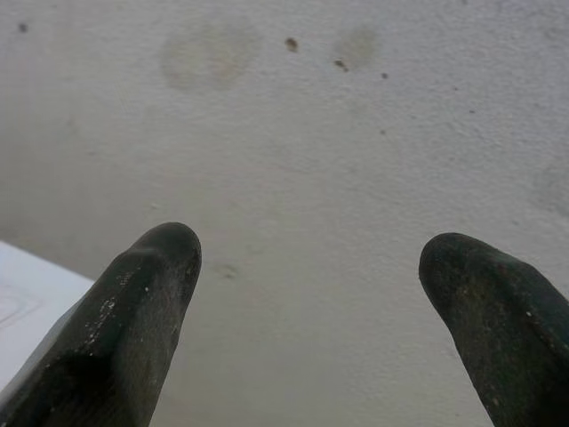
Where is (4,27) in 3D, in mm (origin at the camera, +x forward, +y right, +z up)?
(334, -263, 170)

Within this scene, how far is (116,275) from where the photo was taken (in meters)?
0.068

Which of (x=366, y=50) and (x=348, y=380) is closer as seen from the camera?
(x=366, y=50)

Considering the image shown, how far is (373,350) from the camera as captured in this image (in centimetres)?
29.3

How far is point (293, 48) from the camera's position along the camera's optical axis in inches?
9.43

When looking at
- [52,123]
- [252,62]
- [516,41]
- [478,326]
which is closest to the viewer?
[478,326]

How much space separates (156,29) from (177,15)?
0.072ft

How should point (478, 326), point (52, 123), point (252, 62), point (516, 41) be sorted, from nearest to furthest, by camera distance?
point (478, 326) < point (516, 41) < point (252, 62) < point (52, 123)

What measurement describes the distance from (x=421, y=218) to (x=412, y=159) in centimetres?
4.0

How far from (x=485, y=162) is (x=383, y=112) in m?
0.068

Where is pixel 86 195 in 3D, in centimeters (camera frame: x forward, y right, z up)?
(36.8, -20.7, 1.7)

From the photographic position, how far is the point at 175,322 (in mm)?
83

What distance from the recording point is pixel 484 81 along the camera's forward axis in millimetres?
203

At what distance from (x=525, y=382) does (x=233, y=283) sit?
0.284m

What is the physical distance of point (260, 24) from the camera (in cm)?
24.3

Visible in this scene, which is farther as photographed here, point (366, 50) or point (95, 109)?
point (95, 109)

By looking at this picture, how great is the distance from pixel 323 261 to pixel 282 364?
123 mm

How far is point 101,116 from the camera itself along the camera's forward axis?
32.4cm

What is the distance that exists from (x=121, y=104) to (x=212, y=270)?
0.547 feet

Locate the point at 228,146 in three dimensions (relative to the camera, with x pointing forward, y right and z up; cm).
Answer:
(28.3, -4.7, 5.1)

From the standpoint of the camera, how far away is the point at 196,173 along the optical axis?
303mm

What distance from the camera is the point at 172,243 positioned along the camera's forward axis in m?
0.089

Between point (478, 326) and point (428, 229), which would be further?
point (428, 229)
